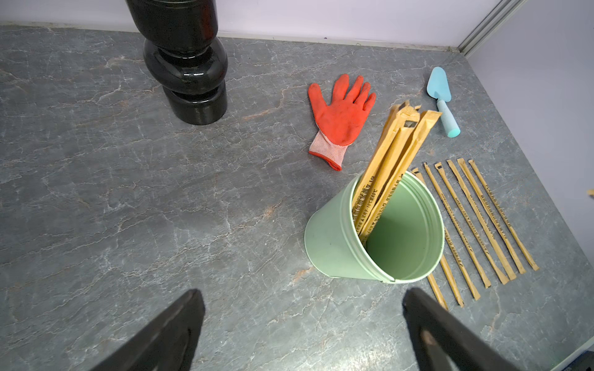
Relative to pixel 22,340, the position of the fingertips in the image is higher.
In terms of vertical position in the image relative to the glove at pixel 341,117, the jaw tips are further down.
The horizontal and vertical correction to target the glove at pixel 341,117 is 3.3 inches to the right and 0.3 inches up.
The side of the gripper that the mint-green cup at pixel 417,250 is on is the right.
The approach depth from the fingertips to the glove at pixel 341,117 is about 14.4 inches.
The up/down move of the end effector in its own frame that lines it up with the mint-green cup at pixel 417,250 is 2.9 inches down.
